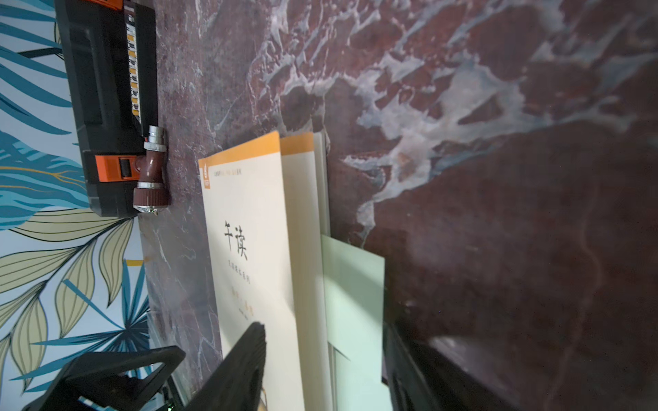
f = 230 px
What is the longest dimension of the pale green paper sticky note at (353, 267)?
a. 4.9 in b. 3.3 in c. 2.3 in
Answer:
c
